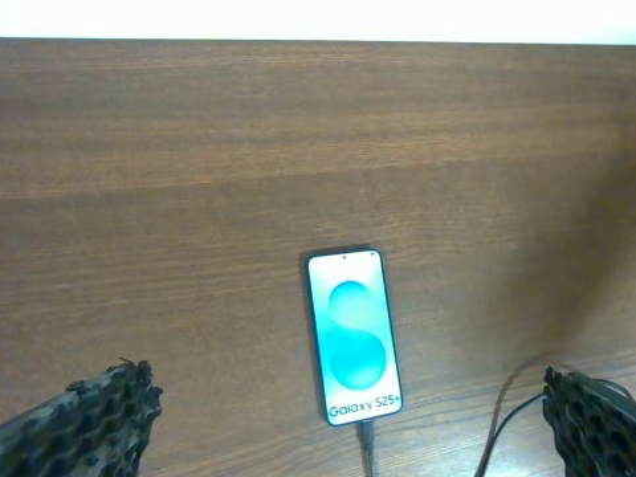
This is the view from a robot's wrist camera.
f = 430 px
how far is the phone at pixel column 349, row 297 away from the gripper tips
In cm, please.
32.0 cm

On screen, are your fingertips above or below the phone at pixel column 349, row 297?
below

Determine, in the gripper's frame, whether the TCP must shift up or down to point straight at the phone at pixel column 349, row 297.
down

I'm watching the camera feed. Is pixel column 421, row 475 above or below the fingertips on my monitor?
below

